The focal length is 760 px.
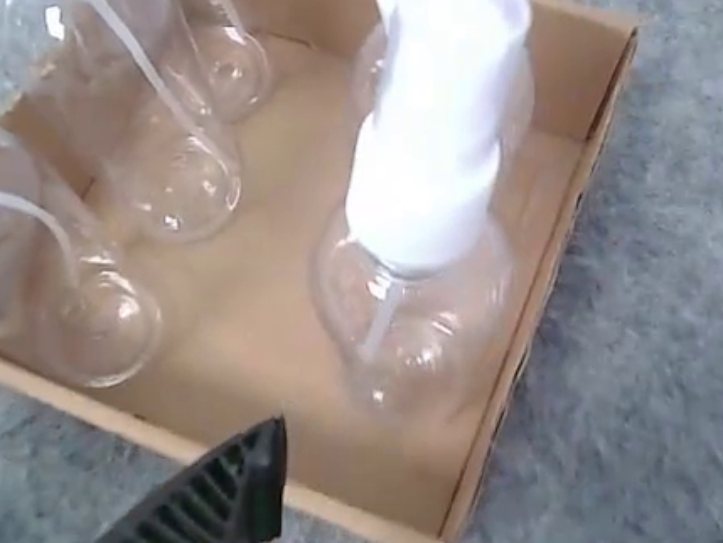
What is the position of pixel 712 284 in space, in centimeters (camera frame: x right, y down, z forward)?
(11.6, 0.4, 25.2)

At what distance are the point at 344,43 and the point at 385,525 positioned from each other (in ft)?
0.595

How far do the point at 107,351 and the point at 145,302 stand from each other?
21 mm

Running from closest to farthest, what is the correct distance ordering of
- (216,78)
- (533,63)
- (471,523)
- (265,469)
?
(265,469) → (471,523) → (533,63) → (216,78)

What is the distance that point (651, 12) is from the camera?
0.301 m

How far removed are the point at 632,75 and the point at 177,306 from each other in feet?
0.610

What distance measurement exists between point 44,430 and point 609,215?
0.656 feet

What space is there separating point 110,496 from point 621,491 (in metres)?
0.155

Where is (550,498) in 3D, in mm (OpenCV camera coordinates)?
(57, 69, 226)

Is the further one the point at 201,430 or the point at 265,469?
the point at 201,430

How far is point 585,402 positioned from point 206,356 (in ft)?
0.401

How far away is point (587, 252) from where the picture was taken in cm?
25.9

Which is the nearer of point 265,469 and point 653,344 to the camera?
point 265,469

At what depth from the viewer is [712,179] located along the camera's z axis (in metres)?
0.269

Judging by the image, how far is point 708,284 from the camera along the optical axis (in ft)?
0.828

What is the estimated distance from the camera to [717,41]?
0.964 feet

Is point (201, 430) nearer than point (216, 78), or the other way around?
point (201, 430)

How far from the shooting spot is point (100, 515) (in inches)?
8.88

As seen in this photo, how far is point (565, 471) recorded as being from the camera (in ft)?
0.752

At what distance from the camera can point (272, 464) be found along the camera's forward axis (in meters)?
0.116

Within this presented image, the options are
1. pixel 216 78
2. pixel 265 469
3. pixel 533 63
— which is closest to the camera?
pixel 265 469

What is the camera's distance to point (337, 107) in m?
0.285

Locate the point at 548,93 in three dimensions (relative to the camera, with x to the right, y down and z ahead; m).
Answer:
(0.063, -0.059, 0.260)
